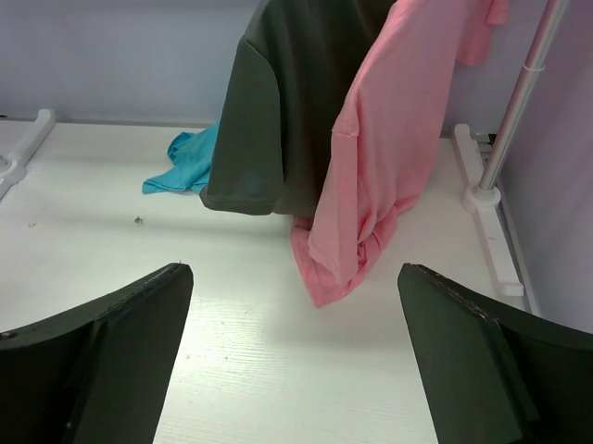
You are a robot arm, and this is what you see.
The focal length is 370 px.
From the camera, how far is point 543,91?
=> That's 56.9 cm.
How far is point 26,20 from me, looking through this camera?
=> Estimated at 68.5 cm.
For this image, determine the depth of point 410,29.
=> Its depth is about 27.6 cm.
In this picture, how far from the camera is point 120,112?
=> Estimated at 83.2 cm.
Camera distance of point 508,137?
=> It's 49.0 cm away.
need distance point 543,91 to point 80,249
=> Roughly 80.0 cm.
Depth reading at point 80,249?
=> It's 61.6 cm away.
